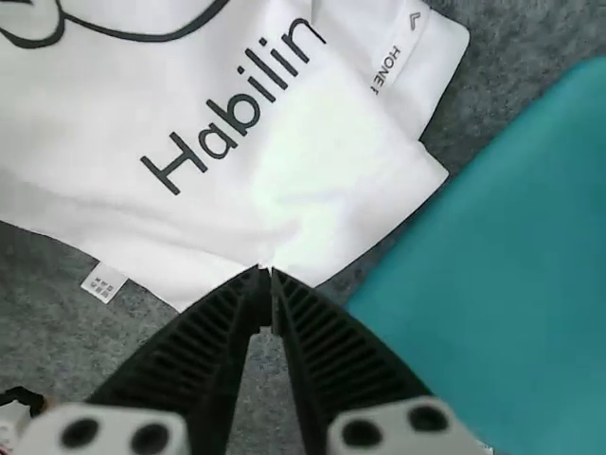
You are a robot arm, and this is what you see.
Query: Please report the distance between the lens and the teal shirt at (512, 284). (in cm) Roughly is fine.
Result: Around 17 cm.
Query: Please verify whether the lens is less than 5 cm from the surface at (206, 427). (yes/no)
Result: no
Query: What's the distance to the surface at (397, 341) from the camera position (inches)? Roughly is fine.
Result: Approximately 7 in.
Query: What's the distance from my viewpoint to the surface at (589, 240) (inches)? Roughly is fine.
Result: About 6 in from the camera.
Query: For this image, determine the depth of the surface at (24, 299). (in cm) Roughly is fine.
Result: Maybe 22 cm.
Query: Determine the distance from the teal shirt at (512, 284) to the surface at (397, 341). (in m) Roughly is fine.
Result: It's about 0.05 m.
